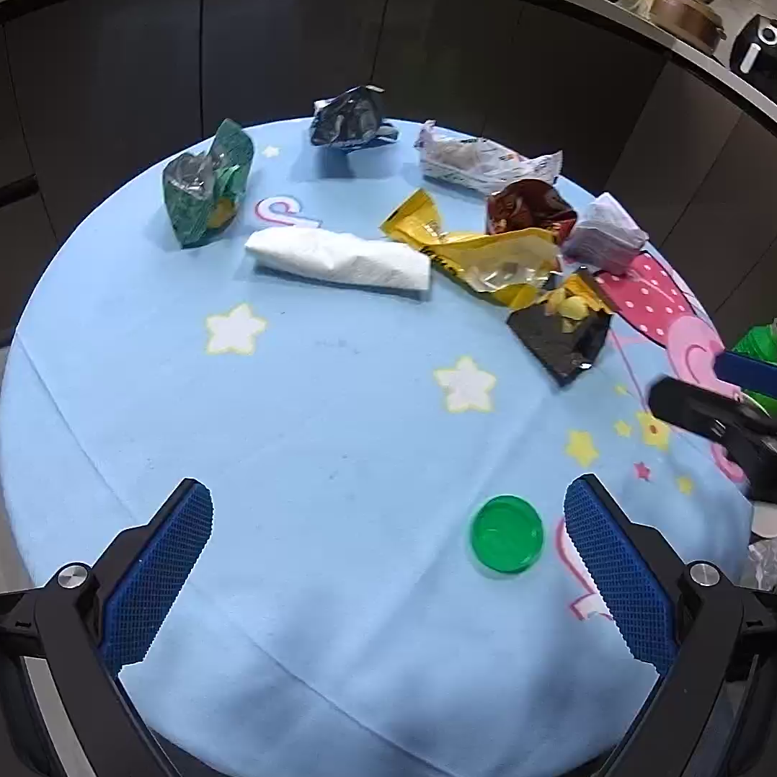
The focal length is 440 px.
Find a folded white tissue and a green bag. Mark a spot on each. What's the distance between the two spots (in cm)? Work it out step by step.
Folded white tissue: at (339, 258), depth: about 27.3 cm
Green bag: at (205, 186), depth: about 25.7 cm
Gap across the image: about 10.2 cm
Depth gap = 27.3 - 25.7 = 1.6 cm
Straight-line distance = sqrt(gap across the image^2 + depth gap^2) = sqrt(10.2^2 + 1.6^2) = 10.3 cm
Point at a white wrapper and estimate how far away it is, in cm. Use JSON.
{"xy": [479, 164], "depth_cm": 35.8}
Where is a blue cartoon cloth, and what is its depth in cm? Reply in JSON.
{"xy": [295, 427], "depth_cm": 21.6}
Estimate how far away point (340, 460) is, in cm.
21.0
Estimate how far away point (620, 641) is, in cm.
17.1
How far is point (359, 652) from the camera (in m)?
0.16
